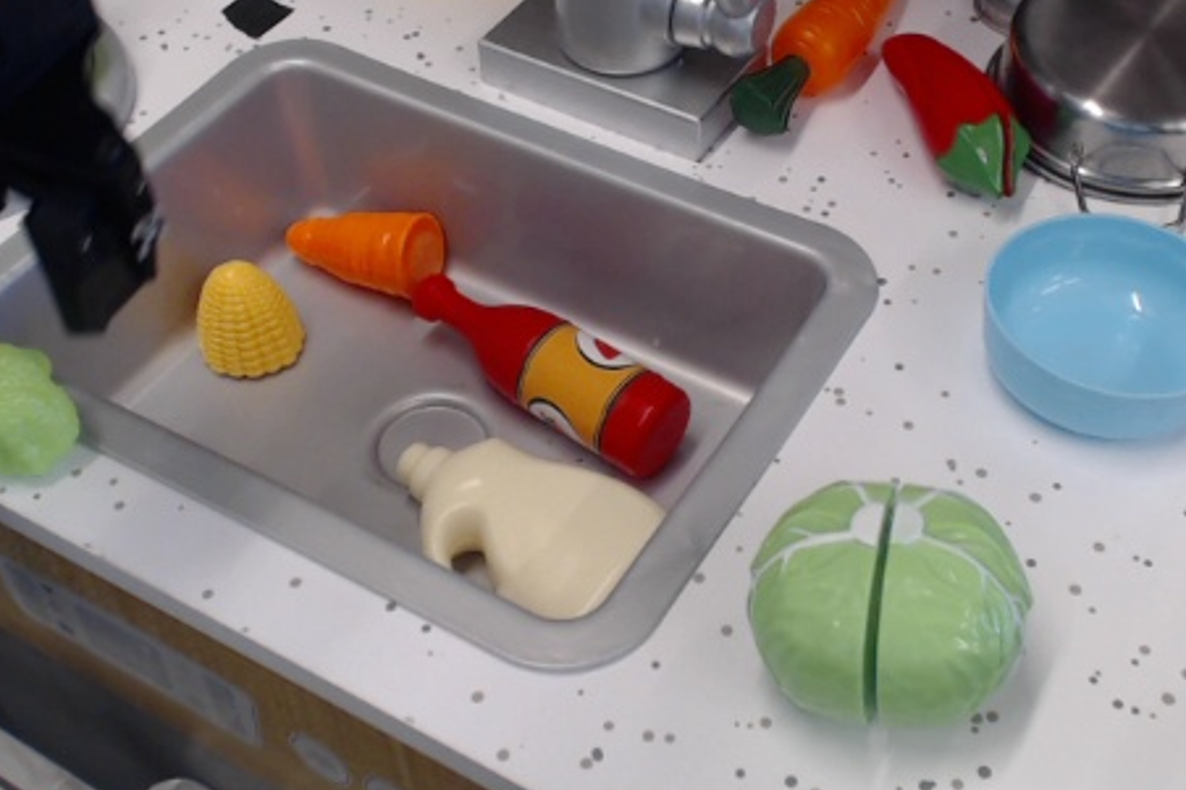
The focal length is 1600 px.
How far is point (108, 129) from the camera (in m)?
0.363
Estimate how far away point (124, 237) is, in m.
0.371
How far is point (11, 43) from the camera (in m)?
0.360
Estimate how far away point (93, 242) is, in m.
0.375
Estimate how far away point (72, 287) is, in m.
0.383
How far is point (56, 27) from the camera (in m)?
0.371
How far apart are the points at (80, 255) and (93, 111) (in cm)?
3.4
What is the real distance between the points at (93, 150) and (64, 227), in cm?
2.0
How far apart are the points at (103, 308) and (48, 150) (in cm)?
5.1
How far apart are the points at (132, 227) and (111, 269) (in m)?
0.037
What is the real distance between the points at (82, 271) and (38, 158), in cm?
3.2
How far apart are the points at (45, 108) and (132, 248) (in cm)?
3.7
